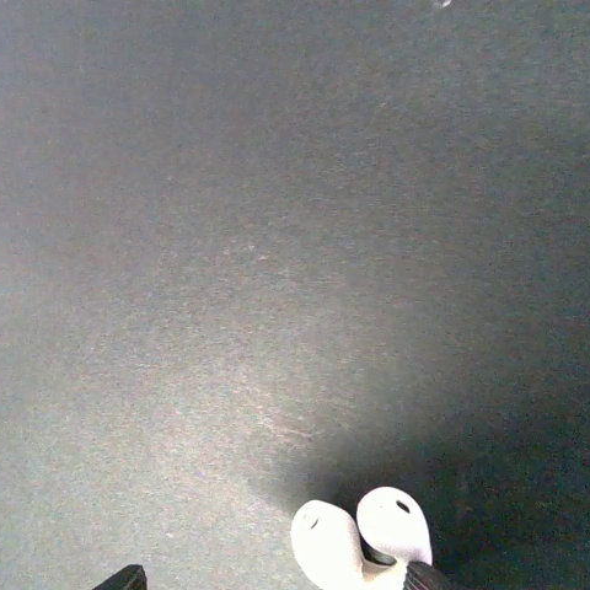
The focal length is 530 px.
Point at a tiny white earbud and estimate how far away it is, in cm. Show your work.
Pixel: (392, 523)
Edges: (361, 533), (425, 522)
Size in pixels = √((425 − 361)² + (533 − 522)²) = 65 px
True size ≈ 1.4 cm
Depth = focal length × true size ÷ size in pixels = 530 × 1.4 ÷ 65 = 11.4 cm
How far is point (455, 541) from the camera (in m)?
0.105
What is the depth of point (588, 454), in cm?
9.2
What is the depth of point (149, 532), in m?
0.152
